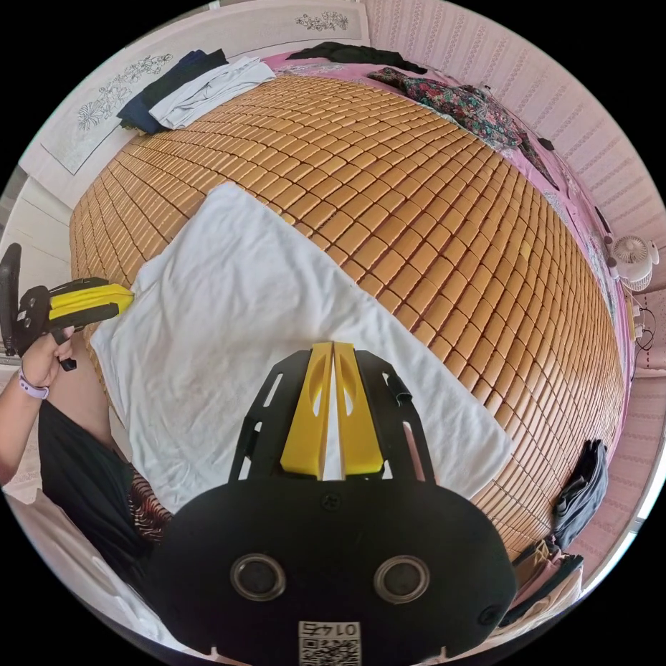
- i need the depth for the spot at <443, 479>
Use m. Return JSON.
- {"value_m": 0.147}
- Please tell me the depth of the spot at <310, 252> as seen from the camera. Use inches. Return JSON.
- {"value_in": 7.1}
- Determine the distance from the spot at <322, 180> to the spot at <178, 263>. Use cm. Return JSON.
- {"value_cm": 19.3}
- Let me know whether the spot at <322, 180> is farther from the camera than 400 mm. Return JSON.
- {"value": false}
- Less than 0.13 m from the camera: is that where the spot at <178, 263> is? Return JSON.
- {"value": false}
